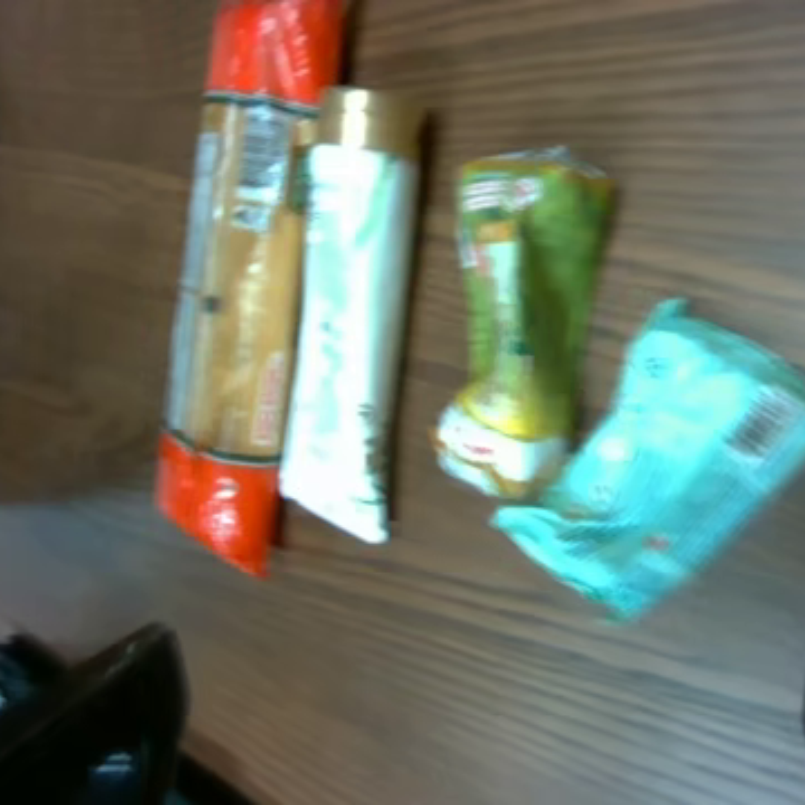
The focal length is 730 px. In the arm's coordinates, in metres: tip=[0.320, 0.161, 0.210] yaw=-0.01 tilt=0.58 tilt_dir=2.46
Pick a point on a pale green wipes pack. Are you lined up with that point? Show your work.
Pale green wipes pack: at (718, 423)
Where the gripper would land: (737, 456)
Error right in the image ~ -0.007 m
Error up in the image ~ 0.012 m
Image right, in the arm's axes = (cos(yaw), sin(yaw)) = (cos(-0.01), sin(-0.01)) = (1.000, -0.010)
Image up, in the arm's axes = (-sin(yaw), cos(yaw)) = (0.010, 1.000)
Move = error right * image right + error up * image up = -0.007 * (1.000, -0.010) + 0.012 * (0.010, 1.000) = (-0.007, 0.012) m
Target = tip + move = (0.320, 0.161) + (-0.007, 0.012) = (0.313, 0.173) m
Length of the move = sqrt((-0.007)**2 + 0.012**2) = 0.014 m
Lined up (within 0.02 m)? 0.014 < 0.02, so yes
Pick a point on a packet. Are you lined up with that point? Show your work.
Packet: at (535, 197)
Where the gripper would land: (737, 456)
Error right in the image ~ -0.073 m
Error up in the image ~ 0.096 m
Image right, in the arm's axes = (cos(yaw), sin(yaw)) = (cos(-0.01), sin(-0.01)) = (1.000, -0.010)
Image up, in the arm's axes = (-sin(yaw), cos(yaw)) = (0.010, 1.000)
Move = error right * image right + error up * image up = -0.073 * (1.000, -0.010) + 0.096 * (0.010, 1.000) = (-0.072, 0.097) m
Target = tip + move = (0.320, 0.161) + (-0.072, 0.097) = (0.248, 0.258) m
Length of the move = sqrt((-0.072)**2 + 0.097**2) = 0.121 m
Lined up (within 0.02 m)? 0.121 >= 0.02, so no
